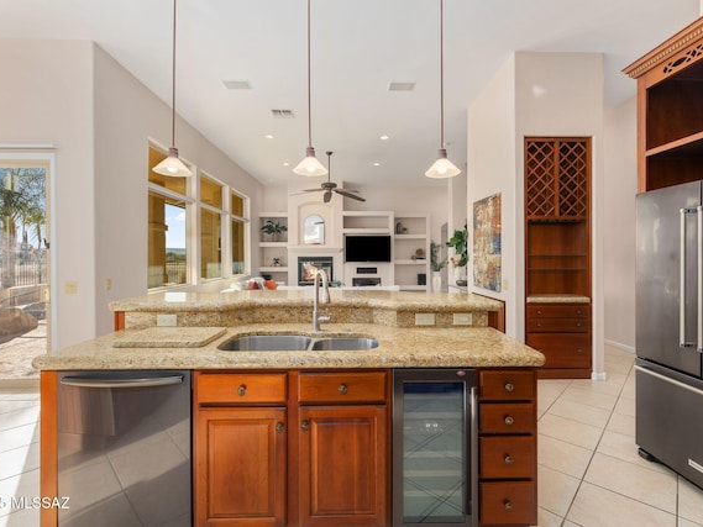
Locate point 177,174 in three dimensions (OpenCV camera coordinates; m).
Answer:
(-1.34, -0.68, 2.77)

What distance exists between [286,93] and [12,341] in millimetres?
3864

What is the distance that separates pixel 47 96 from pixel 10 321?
2180 millimetres

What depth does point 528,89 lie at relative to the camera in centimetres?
363

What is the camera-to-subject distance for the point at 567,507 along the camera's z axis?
73.2 inches

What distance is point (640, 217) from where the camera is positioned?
2.29 meters

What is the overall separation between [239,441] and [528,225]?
338 centimetres

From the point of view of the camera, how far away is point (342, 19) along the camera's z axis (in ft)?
10.0

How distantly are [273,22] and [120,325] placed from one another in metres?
2.72

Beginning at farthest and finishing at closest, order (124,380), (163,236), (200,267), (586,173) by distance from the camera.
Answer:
1. (200,267)
2. (163,236)
3. (586,173)
4. (124,380)

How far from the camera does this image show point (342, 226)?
9091 millimetres

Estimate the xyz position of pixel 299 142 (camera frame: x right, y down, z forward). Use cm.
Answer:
(-87, -205, 609)

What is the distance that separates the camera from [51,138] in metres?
3.38

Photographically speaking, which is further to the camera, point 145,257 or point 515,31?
point 145,257

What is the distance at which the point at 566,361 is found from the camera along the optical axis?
12.0 ft

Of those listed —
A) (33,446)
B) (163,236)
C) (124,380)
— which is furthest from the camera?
(163,236)

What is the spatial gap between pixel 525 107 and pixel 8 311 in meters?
5.54

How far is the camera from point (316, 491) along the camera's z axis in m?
1.56

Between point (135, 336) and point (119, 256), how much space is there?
7.38ft

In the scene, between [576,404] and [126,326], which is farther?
[576,404]

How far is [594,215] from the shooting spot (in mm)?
3620

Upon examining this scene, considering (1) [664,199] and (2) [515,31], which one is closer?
(1) [664,199]

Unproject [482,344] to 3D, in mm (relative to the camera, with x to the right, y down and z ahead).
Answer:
(638, 396, 1731)
